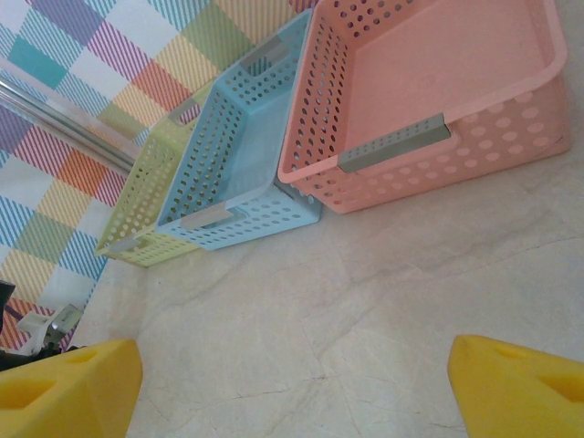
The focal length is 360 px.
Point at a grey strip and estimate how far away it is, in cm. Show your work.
Pixel: (429, 131)
Opposite edges: (340, 166), (445, 125)
Size in pixels = sqrt((445 - 340)^2 + (166 - 125)^2) = 113 px
Physical size: about 7.7 cm
Distance = focal length * physical size / size in pixels = 360 * 7.7 / 113 = 24.5 cm
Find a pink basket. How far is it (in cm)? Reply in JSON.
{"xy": [457, 77], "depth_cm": 33.9}
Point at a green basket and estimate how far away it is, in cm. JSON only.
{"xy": [130, 241], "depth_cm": 49.9}
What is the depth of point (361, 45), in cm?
47.7
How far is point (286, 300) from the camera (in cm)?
35.5
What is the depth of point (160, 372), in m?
0.443
